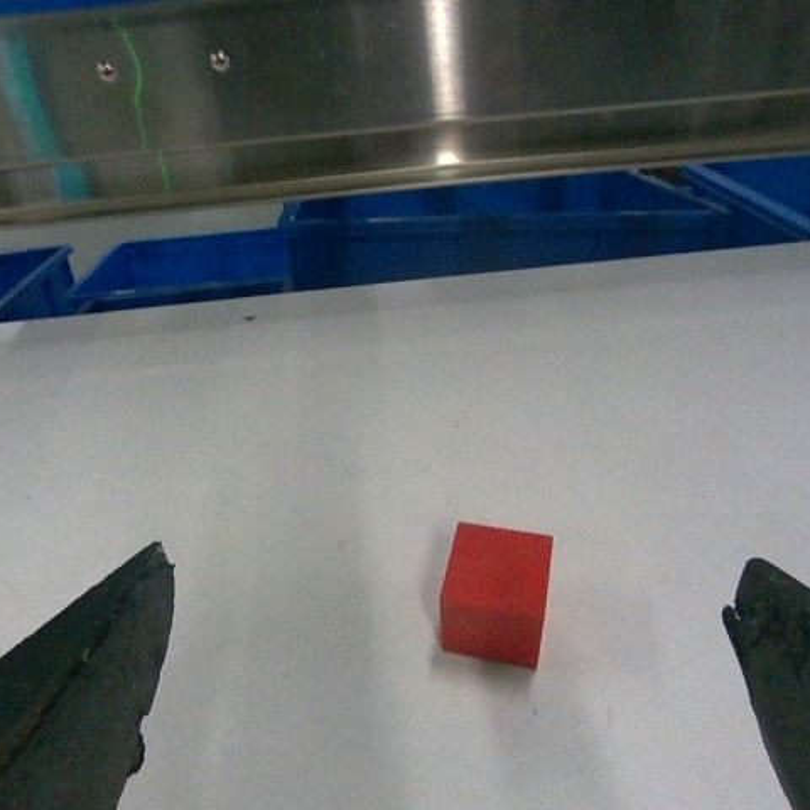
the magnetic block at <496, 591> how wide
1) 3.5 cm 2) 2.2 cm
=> 1
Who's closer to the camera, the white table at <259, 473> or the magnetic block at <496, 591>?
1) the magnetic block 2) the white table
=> 1
